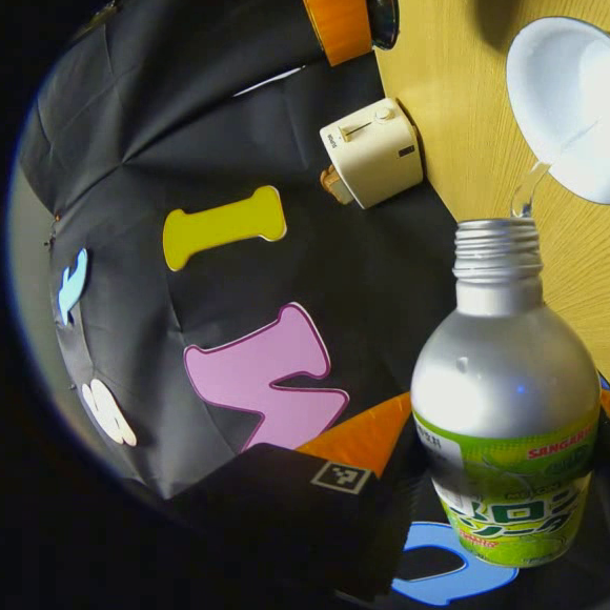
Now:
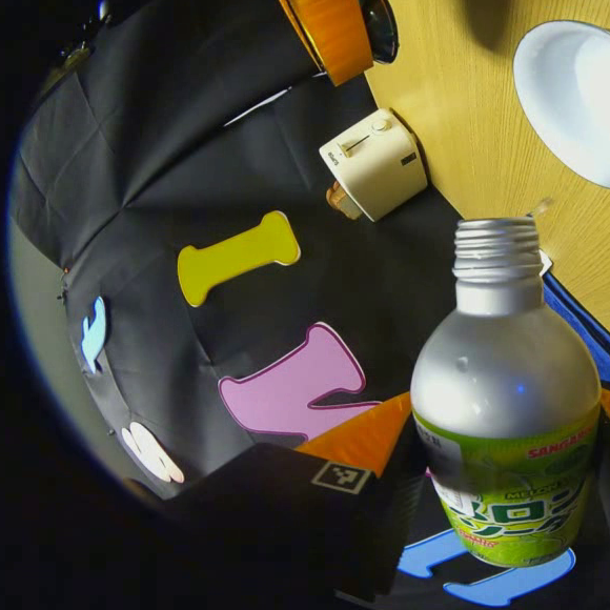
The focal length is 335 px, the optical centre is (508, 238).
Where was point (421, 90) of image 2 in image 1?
[427, 83]
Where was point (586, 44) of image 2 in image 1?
[586, 48]
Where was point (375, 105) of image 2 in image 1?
[383, 93]
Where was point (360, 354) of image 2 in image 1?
[329, 340]
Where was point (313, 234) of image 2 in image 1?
[302, 214]
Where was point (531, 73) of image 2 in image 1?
[524, 71]
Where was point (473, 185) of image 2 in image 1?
[466, 184]
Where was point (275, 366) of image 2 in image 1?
[243, 341]
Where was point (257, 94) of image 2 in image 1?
[271, 68]
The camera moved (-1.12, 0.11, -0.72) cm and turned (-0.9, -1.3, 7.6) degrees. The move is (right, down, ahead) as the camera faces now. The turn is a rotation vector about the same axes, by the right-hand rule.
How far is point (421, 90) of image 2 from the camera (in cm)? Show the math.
Same point in image 1: (427, 83)
Lens distortion: too large to triangulate
Depth by eye: about 42.0 cm
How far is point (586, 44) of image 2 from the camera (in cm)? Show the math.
Same point in image 1: (586, 48)
Lens distortion: too large to triangulate
Depth by eye: about 10.6 cm
